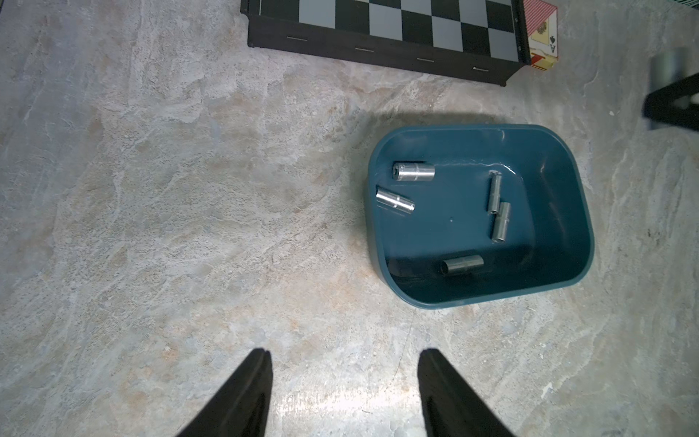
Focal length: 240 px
**Could you estimate how far the chessboard seen at (378, 22) is from the camera? In cm, please. A rough figure will do. Tell me briefly.**
28 cm from the camera.

**Check which of pixel (443, 148) and pixel (635, 305) is farther from the camera. Tell me briefly.**
It would be pixel (635, 305).

**Less than 52 cm from the camera: is that where pixel (99, 178) is?**
yes

**Pixel (92, 194) nearer to the lens than the card box seen at (542, 34)?**
yes

**Can you estimate how far the card box seen at (542, 34) is from the chessboard seen at (378, 22)? In cm, please. A rough figure will do. Tell me briefly.**
26 cm

**Quick one: depth of pixel (194, 114)? In cm, please. A rough figure will do. Tell me briefly.**
Approximately 27 cm.

**Using depth, how far is pixel (443, 148) from pixel (334, 95)? In cm, please. A rough figure will do. Tell me briefly.**
I'd say 15 cm.

**Please tell me the depth of pixel (334, 95) as seen from the camera. In cm, please. A rough figure will do. Tell me briefly.**
Looks like 30 cm.

